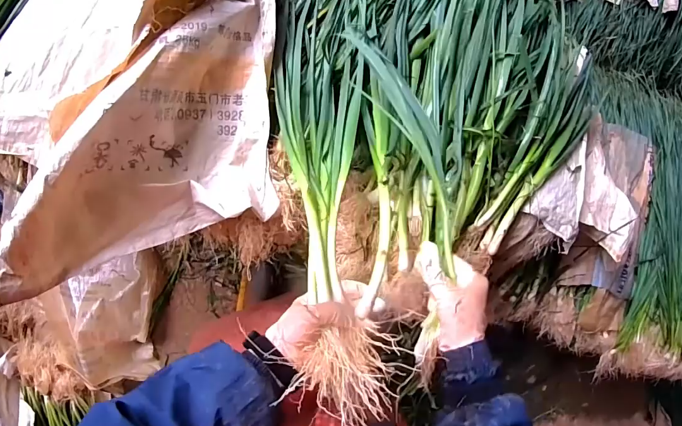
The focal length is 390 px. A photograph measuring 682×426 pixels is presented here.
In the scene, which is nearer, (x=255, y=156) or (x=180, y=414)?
(x=180, y=414)

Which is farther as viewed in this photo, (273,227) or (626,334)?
(626,334)

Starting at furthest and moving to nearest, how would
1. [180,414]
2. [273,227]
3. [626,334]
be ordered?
[626,334]
[273,227]
[180,414]

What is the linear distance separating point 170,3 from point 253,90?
0.725 feet

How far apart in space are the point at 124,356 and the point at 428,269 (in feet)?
3.718

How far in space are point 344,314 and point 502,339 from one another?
3.918 ft

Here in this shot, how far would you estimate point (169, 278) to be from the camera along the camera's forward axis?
1.150m

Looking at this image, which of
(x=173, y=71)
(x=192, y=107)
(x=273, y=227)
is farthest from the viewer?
(x=273, y=227)

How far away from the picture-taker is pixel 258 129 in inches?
23.62

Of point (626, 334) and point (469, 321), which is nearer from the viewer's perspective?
point (469, 321)

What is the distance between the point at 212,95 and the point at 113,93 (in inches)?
7.53

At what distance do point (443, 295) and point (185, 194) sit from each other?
418 mm

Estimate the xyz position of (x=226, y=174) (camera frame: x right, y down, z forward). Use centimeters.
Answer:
(-18.7, -6.3, 61.4)

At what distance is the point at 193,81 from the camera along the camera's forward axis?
0.572 meters

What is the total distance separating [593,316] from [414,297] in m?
0.614

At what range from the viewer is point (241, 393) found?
12.09 inches

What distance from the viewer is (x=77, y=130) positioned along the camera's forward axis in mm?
410

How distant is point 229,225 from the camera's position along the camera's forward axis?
0.649 m

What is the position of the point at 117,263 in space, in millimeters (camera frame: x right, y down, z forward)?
(-700, 156, 1060)

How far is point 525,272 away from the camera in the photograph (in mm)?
808

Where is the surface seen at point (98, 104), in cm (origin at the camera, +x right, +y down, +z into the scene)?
(-32.5, -14.3, 42.8)

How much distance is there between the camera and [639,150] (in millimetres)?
849

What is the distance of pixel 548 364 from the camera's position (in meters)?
1.397
